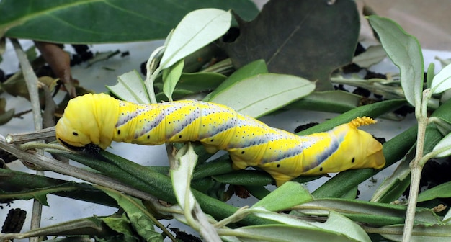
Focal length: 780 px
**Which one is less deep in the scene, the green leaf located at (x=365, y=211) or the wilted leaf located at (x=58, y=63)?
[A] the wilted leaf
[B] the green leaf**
B

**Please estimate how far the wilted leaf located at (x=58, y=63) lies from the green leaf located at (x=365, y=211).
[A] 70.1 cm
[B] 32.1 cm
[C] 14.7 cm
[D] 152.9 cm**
C

